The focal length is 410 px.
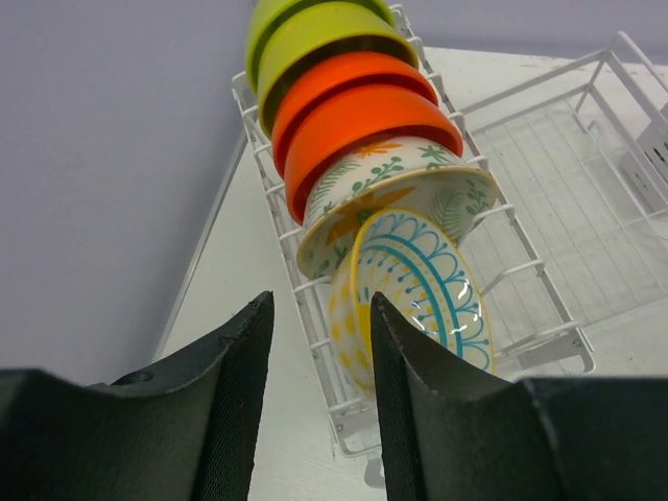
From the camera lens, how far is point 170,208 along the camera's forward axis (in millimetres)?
572

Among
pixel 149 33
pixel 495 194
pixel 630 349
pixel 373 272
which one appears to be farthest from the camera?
pixel 149 33

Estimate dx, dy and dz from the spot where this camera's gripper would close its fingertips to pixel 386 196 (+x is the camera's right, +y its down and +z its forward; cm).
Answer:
(3.1, -5.2, 5.1)

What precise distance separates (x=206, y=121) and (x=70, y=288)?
30.0 centimetres

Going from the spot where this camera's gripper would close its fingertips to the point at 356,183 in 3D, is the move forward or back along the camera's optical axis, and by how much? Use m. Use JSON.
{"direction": "forward", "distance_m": 0.044}

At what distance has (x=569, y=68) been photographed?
1.484ft

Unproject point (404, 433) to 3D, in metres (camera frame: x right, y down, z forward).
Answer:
(0.012, 0.034, 0.076)

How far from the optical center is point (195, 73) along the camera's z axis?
565 millimetres

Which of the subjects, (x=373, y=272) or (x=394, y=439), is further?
(x=373, y=272)

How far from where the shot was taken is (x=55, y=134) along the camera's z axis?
15.79 inches

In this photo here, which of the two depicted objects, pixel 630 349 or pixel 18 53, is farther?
pixel 630 349

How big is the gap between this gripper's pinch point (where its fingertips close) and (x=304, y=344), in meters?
0.380

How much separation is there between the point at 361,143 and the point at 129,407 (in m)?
0.187

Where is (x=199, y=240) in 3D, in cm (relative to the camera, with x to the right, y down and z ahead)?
(-21.0, -2.0, 60.7)

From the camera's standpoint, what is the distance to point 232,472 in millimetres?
87

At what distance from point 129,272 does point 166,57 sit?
0.279 m

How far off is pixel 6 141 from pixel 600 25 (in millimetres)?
673

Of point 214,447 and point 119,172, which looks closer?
point 214,447

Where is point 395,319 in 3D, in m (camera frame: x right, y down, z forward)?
(0.015, 0.018, 0.114)

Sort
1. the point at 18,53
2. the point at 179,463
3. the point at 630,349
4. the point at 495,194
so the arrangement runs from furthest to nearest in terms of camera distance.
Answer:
the point at 630,349
the point at 18,53
the point at 495,194
the point at 179,463

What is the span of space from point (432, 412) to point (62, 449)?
4.1 cm

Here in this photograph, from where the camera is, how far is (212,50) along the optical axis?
585 millimetres

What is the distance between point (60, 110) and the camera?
40.1 cm

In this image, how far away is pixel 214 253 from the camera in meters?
0.584

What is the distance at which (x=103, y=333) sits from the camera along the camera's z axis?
1.662 ft

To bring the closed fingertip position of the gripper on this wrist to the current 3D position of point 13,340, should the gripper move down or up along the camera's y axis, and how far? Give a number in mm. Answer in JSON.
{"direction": "down", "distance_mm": 63}

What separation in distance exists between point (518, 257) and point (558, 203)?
0.087 m
